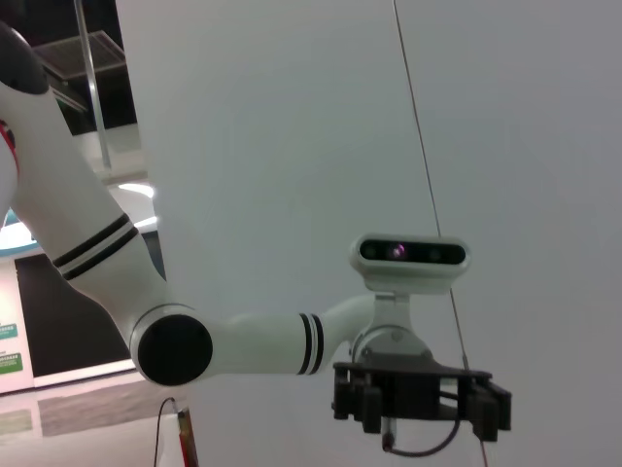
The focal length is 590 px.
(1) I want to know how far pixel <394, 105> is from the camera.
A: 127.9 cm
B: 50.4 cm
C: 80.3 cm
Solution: C
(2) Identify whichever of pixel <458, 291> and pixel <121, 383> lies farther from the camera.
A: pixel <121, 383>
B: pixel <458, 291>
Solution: A
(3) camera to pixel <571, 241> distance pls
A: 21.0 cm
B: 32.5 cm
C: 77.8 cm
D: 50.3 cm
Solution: C
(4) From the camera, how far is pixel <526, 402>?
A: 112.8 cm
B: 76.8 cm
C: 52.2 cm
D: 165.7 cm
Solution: B
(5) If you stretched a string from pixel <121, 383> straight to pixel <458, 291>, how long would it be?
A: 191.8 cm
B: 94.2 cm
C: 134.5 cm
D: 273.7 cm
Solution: D
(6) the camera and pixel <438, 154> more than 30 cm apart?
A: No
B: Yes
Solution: B
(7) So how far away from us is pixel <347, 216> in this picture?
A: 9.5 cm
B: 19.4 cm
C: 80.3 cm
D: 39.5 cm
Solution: C
